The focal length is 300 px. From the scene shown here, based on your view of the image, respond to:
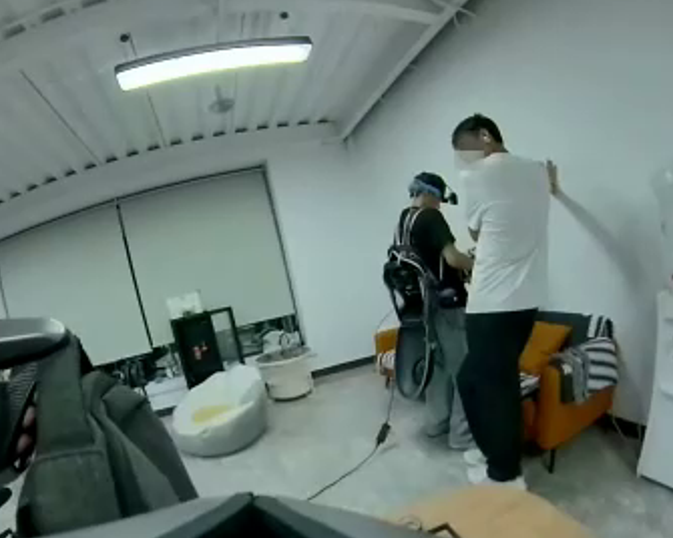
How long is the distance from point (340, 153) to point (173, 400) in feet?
10.576

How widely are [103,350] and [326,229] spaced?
273.8cm

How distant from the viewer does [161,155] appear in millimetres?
2830

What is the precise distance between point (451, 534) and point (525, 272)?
94.7cm

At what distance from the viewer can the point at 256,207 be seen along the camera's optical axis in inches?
130.14

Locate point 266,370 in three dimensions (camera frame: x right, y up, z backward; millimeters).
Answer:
(-627, -914, -2602)

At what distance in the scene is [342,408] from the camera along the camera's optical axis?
87.96 inches

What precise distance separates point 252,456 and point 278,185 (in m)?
2.642

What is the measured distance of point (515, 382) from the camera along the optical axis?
3.669ft

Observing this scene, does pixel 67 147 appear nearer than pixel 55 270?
Yes

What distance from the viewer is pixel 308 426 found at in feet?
6.508

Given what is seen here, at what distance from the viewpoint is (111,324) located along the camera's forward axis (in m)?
2.577

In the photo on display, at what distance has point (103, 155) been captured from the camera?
2.435 m

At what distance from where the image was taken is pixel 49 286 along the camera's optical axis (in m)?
2.365

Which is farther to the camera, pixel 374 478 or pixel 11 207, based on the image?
pixel 11 207

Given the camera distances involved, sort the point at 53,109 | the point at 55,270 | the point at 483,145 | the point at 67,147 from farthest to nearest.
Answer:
the point at 55,270 → the point at 67,147 → the point at 53,109 → the point at 483,145

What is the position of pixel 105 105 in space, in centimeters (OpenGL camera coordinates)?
(-161.3, 135.9, -185.1)
